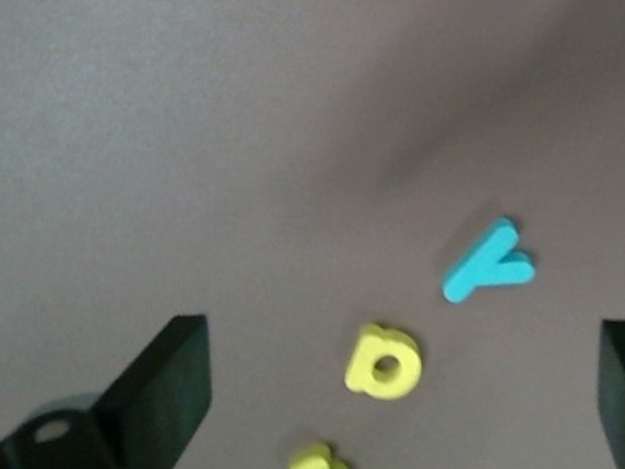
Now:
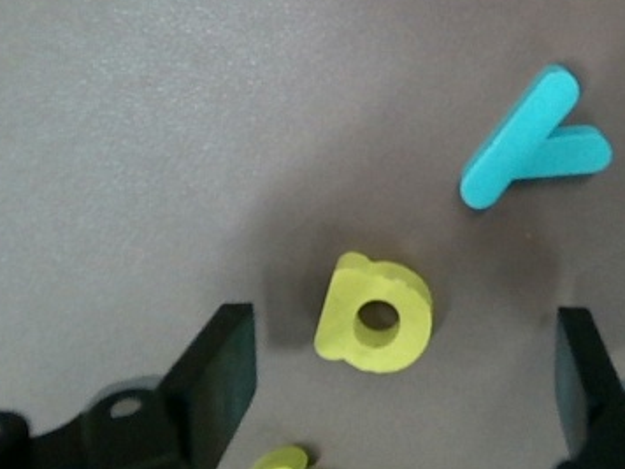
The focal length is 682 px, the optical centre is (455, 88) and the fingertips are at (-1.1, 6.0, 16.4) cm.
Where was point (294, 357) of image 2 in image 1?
[327, 387]
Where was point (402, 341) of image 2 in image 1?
[402, 380]
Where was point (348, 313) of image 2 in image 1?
[369, 362]
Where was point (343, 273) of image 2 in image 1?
[368, 338]
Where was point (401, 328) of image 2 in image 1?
[402, 372]
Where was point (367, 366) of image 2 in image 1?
[378, 395]
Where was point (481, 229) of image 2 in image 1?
[455, 314]
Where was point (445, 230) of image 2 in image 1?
[430, 313]
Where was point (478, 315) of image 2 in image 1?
[449, 364]
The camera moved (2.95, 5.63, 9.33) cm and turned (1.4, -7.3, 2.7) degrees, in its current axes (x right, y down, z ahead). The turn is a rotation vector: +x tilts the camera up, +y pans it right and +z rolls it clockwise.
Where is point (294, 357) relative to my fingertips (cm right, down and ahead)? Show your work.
Same point in image 1: (327, 387)
Lens distortion: small
Corrected for the turn = (327, 387) rotated by (-1.4, 7.3, -2.7) degrees = (429, 406)
Parallax in x = 429 - 294 = 135 px
Pixels from centre = 429 - 455 = -26 px
Depth = (focal length * move right - pixels from centre * move ahead) / parallax = (682 * 2.95 - (-26) * 9.33) / 135 = (2011.9 - (-242.58)) / 135 = 2254.48 / 135 = 16.7 cm
Right of the camera = (x - centre x) * depth / focal length = (294 - 455) * 16.7 / 682 = -3.9 cm
Down from the camera = (y - centre y) * depth / focal length = (357 - 88) * 16.7 / 682 = 6.6 cm
Offset = (right, down, depth) - fingertips = (-3.9, 6.6, 16.7) - (-1.1, 6.0, 16.4) = (-2.8, 0.6, 0.3) cm
Between the fingers? maybe
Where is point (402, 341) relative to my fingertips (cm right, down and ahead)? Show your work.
Same point in image 1: (402, 380)
Lens distortion: small
Corrected for the turn = (402, 380) rotated by (-1.4, 7.3, -2.7) degrees = (503, 400)
Parallax in x = 503 - 402 = 101 px
Pixels from centre = 503 - 455 = 48 px
Depth = (focal length * move right - pixels from centre * move ahead) / parallax = (682 * 2.95 - 48 * 9.33) / 101 = (2011.9 - 447.84) / 101 = 1564.06 / 101 = 15.5 cm
Right of the camera = (x - centre x) * depth / focal length = (402 - 455) * 15.5 / 682 = -1.2 cm
Down from the camera = (y - centre y) * depth / focal length = (341 - 88) * 15.5 / 682 = 5.8 cm
Offset = (right, down, depth) - fingertips = (-1.2, 5.8, 15.5) - (-1.1, 6.0, 16.4) = (-0.1, -0.2, -0.9) cm
Between the fingers? yes
